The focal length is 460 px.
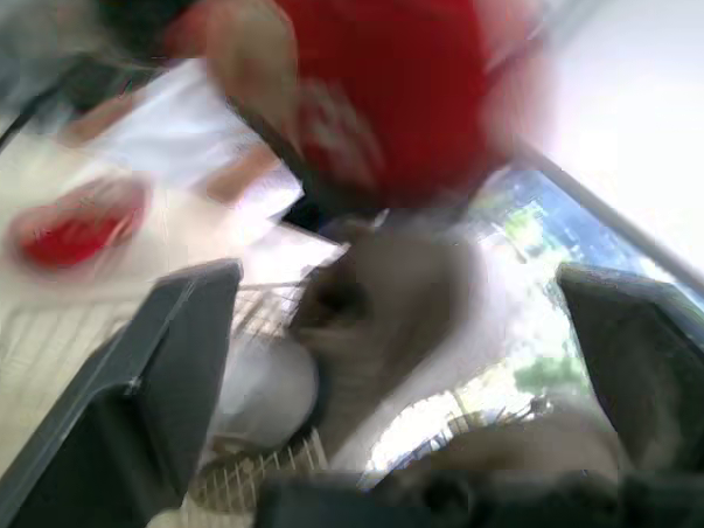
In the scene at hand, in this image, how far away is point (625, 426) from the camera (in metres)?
0.075

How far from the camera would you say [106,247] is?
0.528 meters

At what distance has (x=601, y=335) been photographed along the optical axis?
8.4 cm

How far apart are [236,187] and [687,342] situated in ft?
2.818

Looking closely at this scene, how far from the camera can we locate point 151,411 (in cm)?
6.4

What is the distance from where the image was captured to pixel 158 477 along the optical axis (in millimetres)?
69

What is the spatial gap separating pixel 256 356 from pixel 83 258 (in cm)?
34.2

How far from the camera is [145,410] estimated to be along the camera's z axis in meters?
0.063

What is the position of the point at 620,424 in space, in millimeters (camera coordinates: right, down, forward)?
(46, 28, 77)

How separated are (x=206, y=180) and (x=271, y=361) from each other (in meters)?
0.700

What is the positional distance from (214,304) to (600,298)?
0.073m

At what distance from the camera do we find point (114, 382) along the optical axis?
6.1 cm

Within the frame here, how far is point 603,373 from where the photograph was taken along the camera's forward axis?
0.083m

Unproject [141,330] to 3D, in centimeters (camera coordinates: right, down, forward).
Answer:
(-3.2, 1.0, 6.9)

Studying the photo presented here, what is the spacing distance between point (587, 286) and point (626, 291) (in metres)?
0.011

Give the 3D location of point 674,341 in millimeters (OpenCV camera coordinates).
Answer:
(48, 12, 66)

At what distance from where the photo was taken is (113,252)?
534 mm
